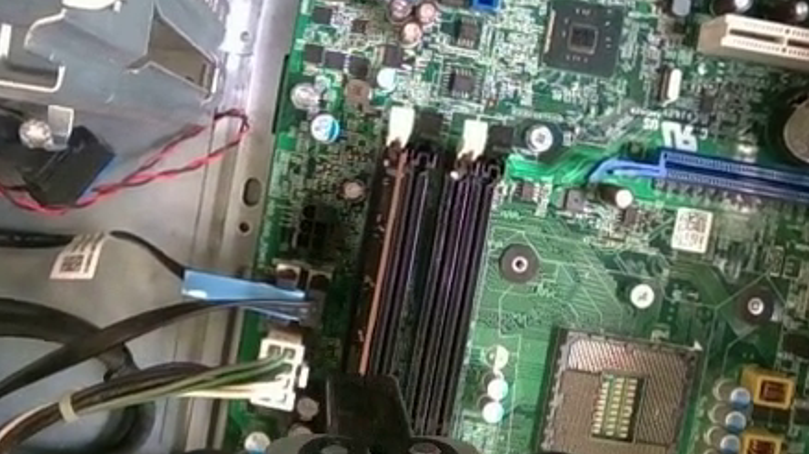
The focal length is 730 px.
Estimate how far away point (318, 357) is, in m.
0.218
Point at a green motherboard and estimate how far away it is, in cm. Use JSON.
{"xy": [608, 202], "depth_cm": 22.2}
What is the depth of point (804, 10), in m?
0.210
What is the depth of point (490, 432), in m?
0.226
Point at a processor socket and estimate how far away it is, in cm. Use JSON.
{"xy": [619, 397], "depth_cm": 22.5}
